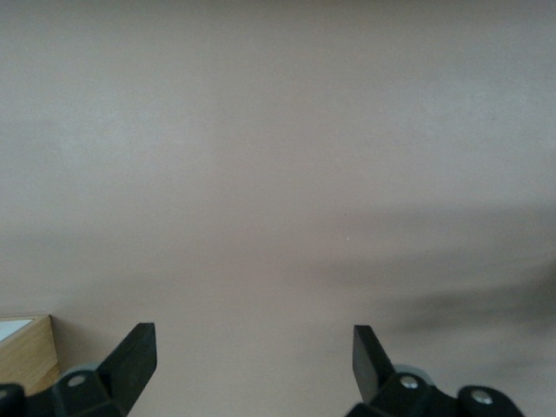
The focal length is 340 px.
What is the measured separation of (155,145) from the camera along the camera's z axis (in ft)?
1.463

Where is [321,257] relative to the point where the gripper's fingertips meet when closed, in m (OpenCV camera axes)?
(0.068, 0.007, 0.309)

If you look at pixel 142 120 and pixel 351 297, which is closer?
pixel 142 120

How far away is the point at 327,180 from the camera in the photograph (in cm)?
45.6

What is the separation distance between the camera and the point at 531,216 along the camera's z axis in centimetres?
46.9

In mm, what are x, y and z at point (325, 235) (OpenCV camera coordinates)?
(63, 36, 468)

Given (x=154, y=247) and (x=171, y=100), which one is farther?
(x=154, y=247)

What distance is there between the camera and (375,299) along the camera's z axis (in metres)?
0.483

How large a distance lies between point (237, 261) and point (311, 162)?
170mm

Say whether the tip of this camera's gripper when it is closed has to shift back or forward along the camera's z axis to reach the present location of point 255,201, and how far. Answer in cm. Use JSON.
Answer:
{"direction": "forward", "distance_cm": 29.6}

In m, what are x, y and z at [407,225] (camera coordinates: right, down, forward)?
(0.177, 0.022, 0.468)

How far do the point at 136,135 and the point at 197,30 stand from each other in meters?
0.157

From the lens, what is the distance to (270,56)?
43.2cm

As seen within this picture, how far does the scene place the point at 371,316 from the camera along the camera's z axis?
487mm

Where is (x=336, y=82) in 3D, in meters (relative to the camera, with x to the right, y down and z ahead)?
(0.074, -0.167, 0.438)

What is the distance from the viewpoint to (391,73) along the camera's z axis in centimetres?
43.7

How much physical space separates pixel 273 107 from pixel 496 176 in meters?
0.320

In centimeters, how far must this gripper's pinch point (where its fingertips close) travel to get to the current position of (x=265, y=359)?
36.8

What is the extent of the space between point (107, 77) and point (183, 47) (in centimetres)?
10.7

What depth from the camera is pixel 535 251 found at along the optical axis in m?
0.477

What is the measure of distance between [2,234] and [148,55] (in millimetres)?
319

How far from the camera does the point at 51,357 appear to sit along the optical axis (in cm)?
48.0

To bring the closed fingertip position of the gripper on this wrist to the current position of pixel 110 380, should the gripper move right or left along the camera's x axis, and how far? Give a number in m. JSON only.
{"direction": "left", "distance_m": 0.046}

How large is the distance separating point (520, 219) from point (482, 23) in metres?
0.269
